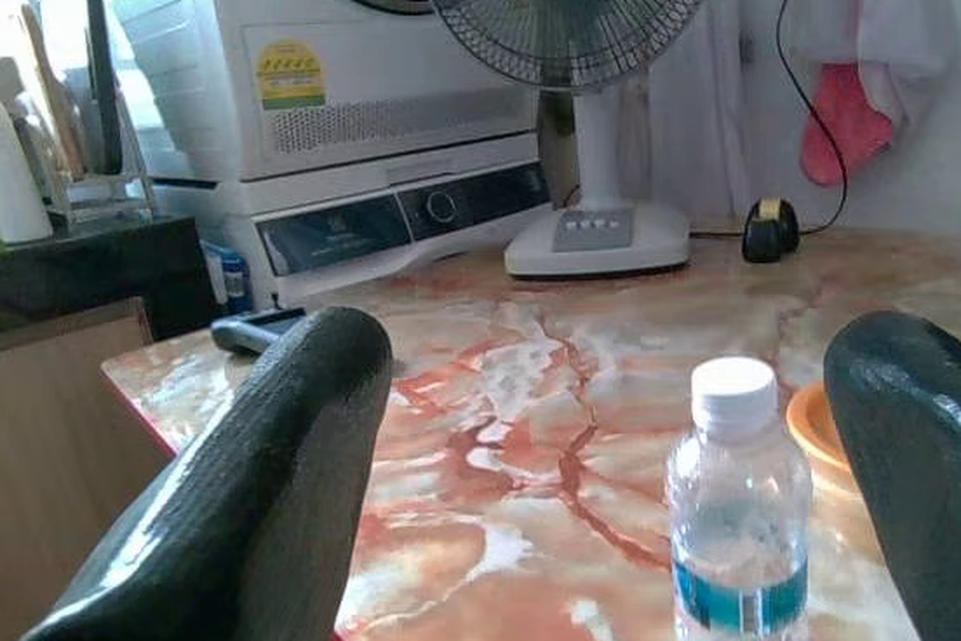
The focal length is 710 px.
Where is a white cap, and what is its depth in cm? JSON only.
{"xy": [733, 387], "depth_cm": 23.7}
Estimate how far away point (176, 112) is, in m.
1.020
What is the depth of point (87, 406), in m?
0.937
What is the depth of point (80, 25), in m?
0.916
